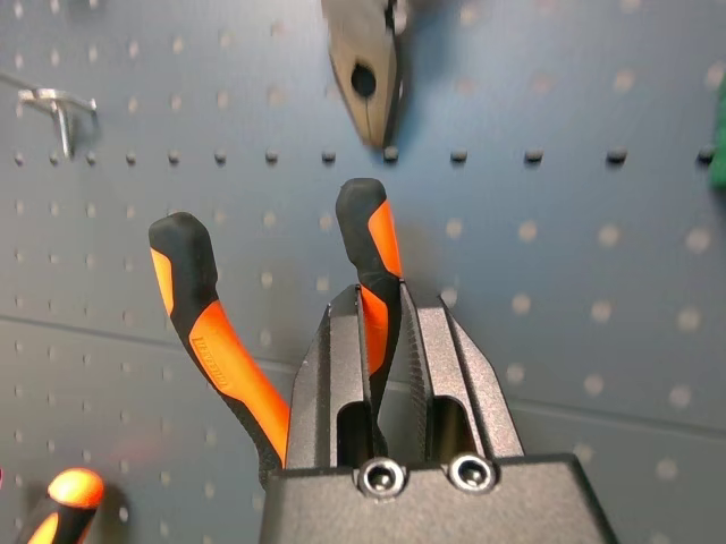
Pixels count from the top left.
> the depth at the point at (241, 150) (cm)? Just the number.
20.2
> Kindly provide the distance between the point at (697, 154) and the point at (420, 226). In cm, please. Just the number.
9.2
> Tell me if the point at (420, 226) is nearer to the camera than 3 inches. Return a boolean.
False
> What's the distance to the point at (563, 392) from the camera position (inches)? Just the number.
6.1
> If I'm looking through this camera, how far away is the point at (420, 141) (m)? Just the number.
0.173
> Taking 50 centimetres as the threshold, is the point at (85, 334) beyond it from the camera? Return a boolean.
False
